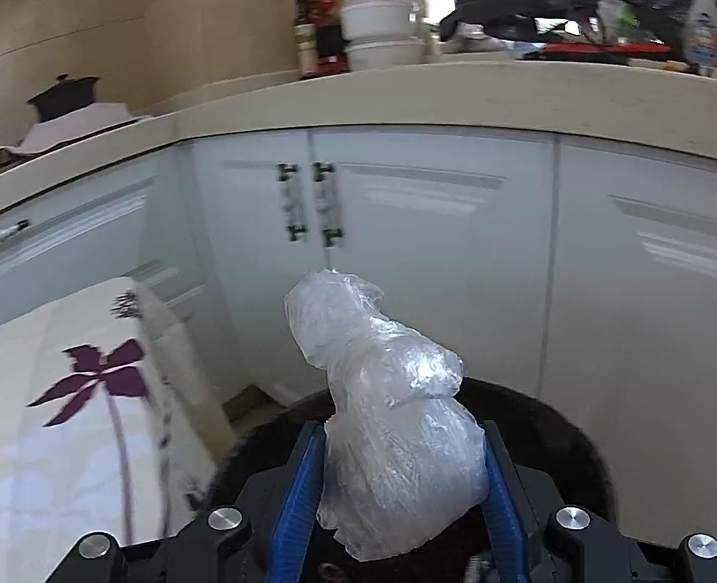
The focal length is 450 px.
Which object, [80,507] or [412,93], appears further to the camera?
[412,93]

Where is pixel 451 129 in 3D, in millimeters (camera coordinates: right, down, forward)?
(92, -166, 431)

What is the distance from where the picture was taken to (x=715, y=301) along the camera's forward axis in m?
0.298

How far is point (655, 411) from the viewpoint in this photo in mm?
377

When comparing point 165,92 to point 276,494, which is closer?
point 276,494

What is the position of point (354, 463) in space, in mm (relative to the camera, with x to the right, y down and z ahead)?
(-1, 41, 102)

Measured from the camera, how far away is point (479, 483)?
3.77 inches

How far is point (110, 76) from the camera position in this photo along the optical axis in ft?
3.656

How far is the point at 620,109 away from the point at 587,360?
0.860 feet

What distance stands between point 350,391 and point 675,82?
315 millimetres

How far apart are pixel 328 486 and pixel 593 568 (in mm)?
66

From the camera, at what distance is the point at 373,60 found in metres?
0.929

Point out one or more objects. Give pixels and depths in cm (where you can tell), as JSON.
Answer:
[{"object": "crumpled clear plastic bag", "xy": [393, 421]}, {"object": "bin", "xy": [558, 435], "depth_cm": 29.0}]

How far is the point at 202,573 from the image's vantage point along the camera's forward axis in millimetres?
60

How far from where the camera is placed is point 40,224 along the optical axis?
2.194 ft

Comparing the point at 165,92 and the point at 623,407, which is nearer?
the point at 623,407

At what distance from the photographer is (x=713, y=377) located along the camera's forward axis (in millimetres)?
318

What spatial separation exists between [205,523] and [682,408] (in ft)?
1.492
